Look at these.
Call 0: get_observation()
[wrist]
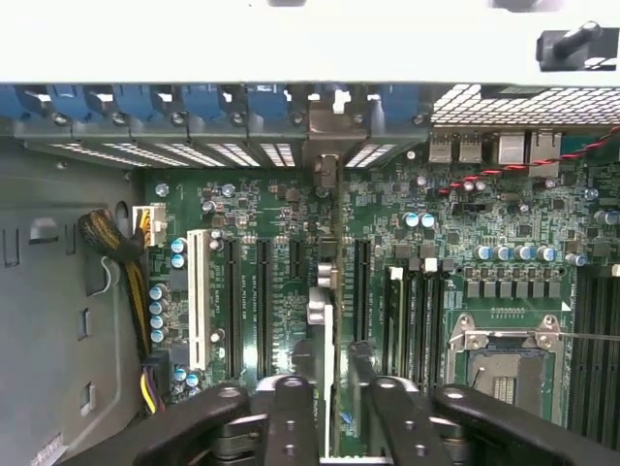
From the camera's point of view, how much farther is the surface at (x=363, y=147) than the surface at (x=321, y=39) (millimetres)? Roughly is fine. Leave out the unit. 63
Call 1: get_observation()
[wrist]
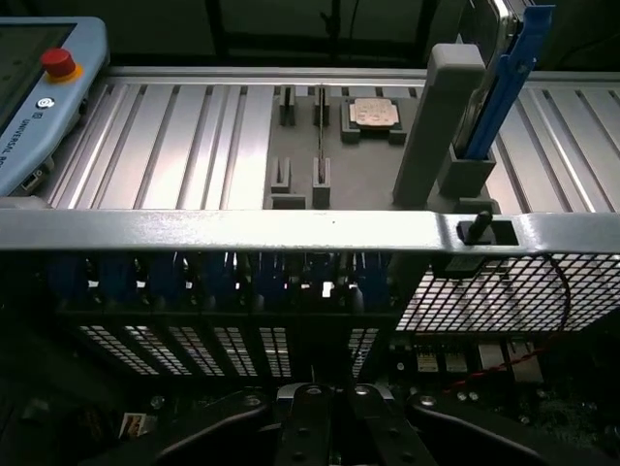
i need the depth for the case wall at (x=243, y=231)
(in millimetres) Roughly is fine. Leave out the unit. 127
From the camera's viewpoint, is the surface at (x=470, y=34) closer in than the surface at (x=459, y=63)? No.
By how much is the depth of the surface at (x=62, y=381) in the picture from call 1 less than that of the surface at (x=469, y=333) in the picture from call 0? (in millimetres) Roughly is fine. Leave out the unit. 70
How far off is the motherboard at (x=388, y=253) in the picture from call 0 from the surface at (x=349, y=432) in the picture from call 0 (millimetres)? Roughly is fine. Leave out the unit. 121
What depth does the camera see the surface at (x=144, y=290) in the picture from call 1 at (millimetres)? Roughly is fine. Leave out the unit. 158
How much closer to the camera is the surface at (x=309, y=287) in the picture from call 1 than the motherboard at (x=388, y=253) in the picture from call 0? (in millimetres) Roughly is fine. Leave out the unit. 81
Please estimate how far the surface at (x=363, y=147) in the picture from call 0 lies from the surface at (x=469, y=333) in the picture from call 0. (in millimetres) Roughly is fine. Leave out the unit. 156
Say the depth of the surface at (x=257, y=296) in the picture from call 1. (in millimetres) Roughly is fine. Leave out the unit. 158
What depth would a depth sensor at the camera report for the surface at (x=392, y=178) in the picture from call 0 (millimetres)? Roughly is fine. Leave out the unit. 239
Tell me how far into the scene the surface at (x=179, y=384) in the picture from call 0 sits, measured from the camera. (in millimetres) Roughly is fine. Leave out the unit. 242
